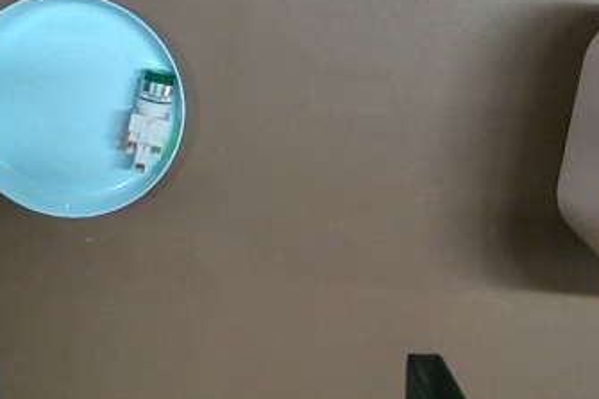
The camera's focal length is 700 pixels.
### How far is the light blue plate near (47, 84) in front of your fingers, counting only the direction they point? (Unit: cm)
40.8 cm

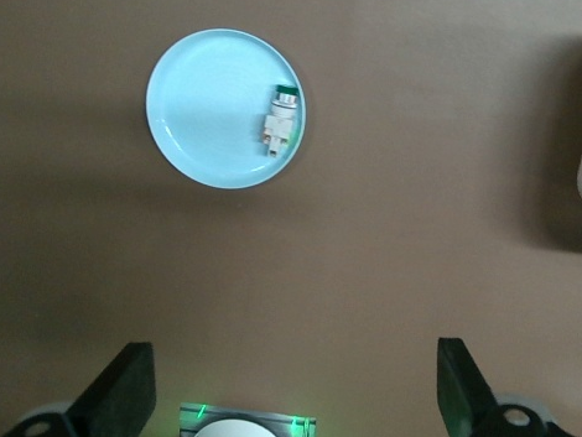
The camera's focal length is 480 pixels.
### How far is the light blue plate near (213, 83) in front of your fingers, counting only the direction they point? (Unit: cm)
40.7 cm

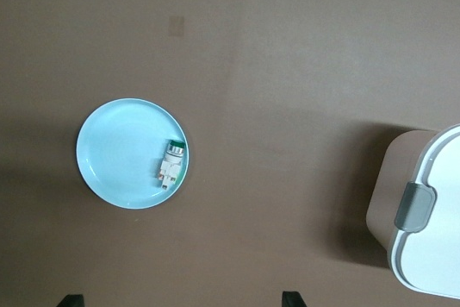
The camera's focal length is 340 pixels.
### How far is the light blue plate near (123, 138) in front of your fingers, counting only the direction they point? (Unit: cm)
40.2 cm

